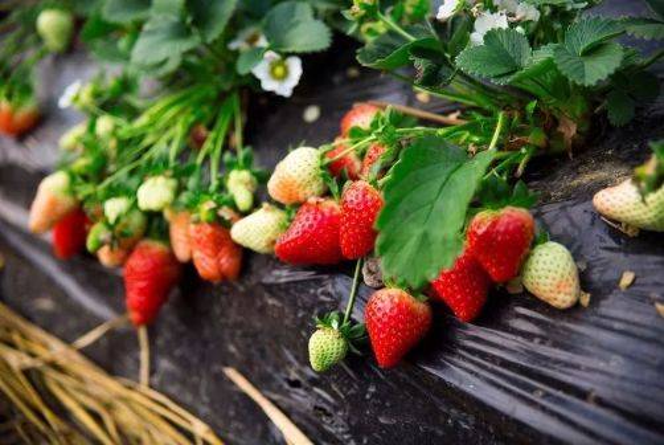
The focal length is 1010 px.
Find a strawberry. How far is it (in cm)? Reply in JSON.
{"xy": [148, 280], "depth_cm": 63.1}
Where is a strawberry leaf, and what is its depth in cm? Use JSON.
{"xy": [426, 209], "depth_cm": 45.0}
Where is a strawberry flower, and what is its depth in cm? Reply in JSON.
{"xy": [278, 73], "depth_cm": 62.6}
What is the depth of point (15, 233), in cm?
83.2
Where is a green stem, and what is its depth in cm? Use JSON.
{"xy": [352, 292], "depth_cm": 52.4}
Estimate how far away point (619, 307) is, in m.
0.464
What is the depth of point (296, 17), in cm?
62.0
